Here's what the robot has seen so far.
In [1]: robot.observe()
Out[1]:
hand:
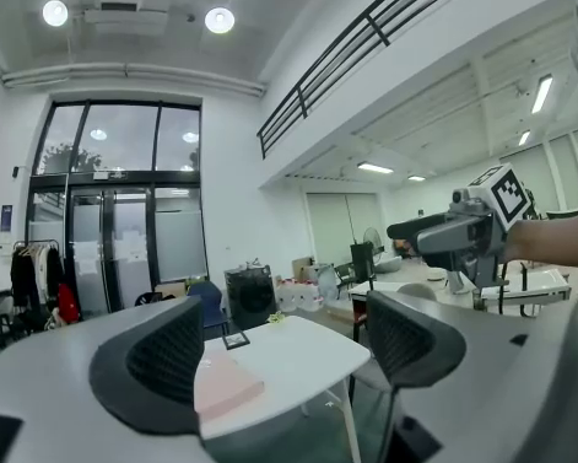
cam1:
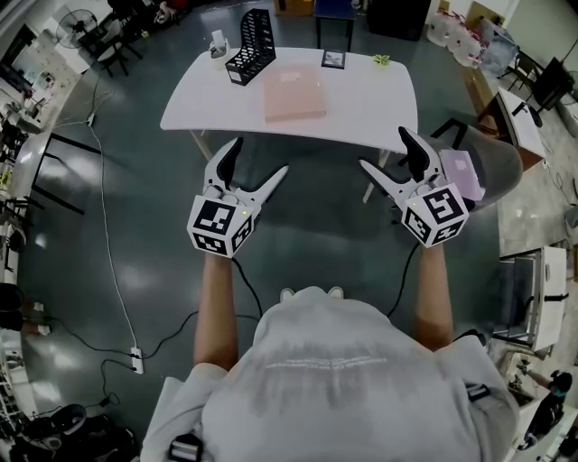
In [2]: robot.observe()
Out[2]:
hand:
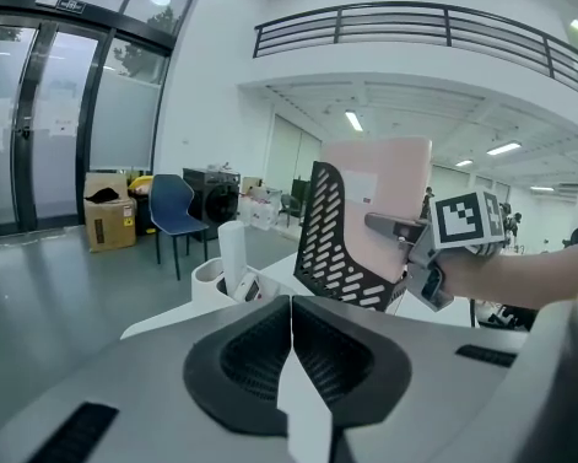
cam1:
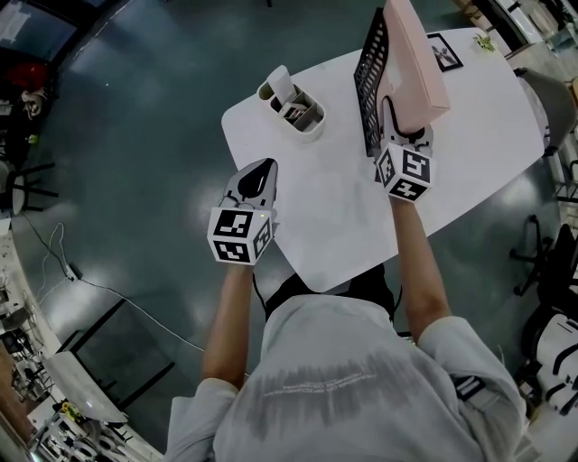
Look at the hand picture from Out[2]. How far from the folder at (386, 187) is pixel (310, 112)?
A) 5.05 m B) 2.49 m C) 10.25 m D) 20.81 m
A
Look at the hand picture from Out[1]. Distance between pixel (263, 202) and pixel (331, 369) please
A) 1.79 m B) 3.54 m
B
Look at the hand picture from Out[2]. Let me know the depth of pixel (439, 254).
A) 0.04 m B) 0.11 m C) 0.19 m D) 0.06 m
C
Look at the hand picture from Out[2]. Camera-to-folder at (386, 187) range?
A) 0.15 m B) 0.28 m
B
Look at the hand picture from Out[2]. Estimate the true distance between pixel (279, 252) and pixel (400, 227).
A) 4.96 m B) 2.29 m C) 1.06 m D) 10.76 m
B
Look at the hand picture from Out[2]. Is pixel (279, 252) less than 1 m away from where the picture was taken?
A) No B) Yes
A
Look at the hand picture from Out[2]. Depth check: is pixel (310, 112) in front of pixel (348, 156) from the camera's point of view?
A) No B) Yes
A
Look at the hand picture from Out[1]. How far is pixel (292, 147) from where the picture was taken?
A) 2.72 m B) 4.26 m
A
